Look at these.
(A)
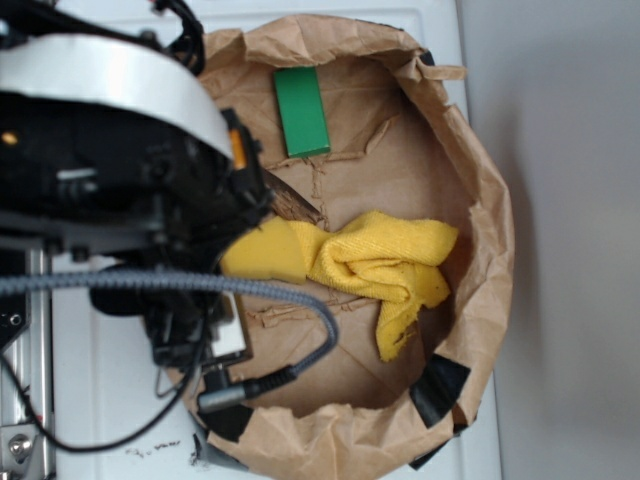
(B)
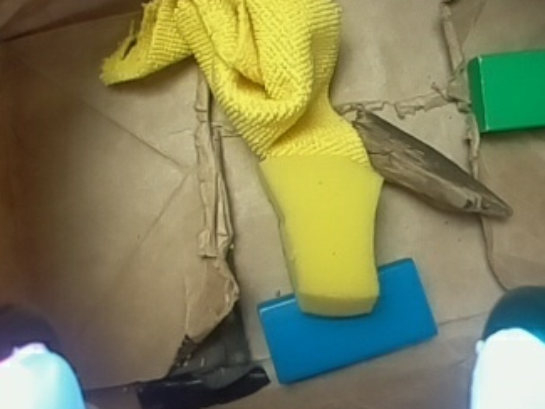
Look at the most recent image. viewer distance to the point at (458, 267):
8.7 inches
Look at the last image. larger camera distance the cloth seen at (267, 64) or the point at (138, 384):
the point at (138, 384)
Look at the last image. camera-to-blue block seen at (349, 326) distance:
8.0 inches
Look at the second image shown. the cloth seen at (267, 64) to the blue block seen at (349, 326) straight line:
3.8 inches
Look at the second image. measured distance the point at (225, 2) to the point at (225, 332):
5.0 inches
